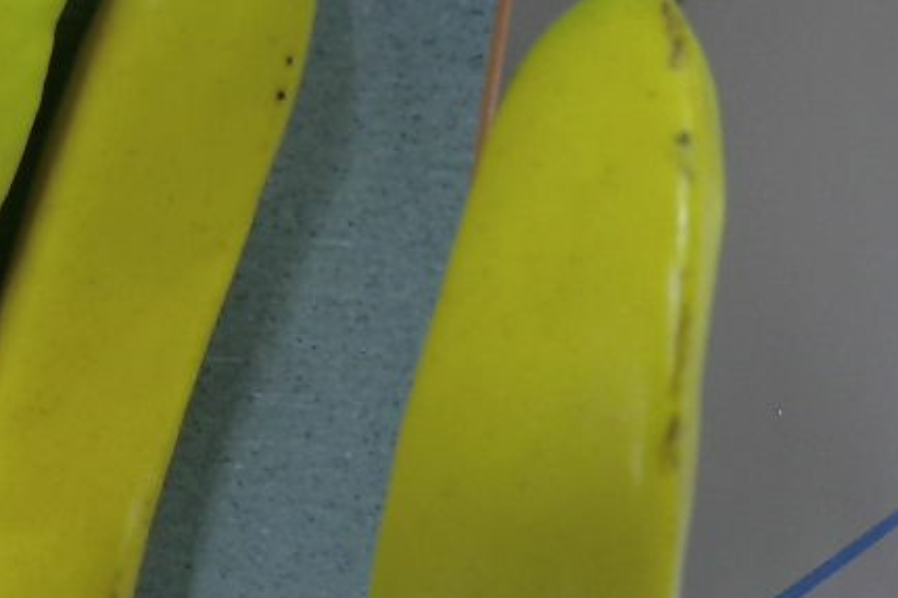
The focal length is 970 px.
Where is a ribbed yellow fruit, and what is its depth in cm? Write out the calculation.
Location: (186, 78)
Edge pixels: (6, 282), (207, 339)
Apparent size = √((207 − 6)² + (339 − 282)²) = 209 px
Actual size ≈ 3.4 cm
Distance from the camera = focal length × actual size / apparent size = 970 × 3.4 / 209 = 15.8 cm
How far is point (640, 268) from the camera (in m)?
0.114
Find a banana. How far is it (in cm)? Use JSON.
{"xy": [525, 590], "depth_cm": 10.9}
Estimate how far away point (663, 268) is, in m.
0.114
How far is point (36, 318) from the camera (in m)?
0.154
